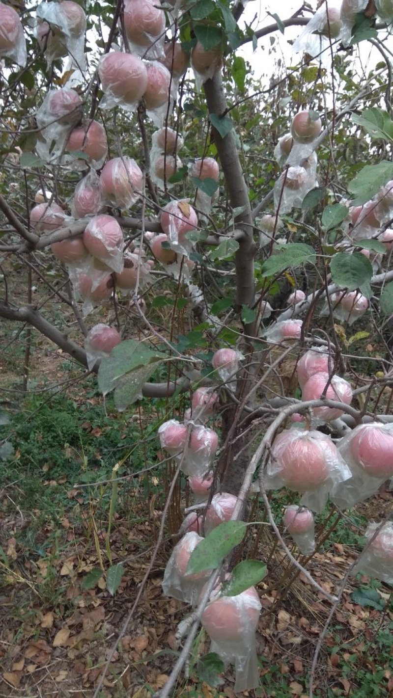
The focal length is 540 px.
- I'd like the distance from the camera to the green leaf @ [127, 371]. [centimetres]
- 73.4 centimeters
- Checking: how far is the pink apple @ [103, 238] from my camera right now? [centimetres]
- 87.8 centimeters
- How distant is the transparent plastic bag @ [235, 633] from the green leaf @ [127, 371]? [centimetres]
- 35.1 centimeters
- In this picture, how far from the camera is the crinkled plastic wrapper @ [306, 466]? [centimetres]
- 71.4 centimeters
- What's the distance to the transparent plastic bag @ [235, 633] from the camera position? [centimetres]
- 63.9 centimeters
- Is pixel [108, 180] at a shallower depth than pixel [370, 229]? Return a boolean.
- true
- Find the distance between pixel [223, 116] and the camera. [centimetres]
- 108.6 centimeters
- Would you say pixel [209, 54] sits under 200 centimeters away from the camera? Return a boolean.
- true
